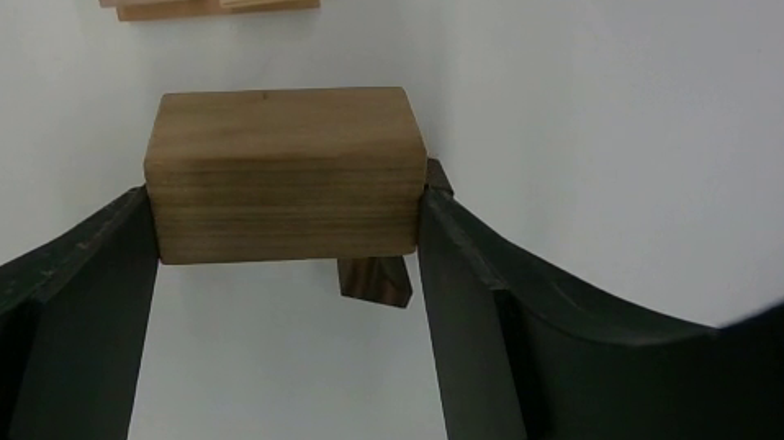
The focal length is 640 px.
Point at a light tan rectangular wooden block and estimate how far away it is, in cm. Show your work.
Pixel: (257, 175)
Edges: (146, 179), (424, 170)
Size in the image = sqrt((424 - 146)**2 + (179 - 170)**2) = 278 px
Real size ~ 6.0 cm
Distance from the camera = focal length * real size / size in the image = 640 * 6.0 / 278 = 13.8 cm
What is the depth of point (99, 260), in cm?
10.5
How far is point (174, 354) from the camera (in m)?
0.31
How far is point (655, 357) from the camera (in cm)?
4.7
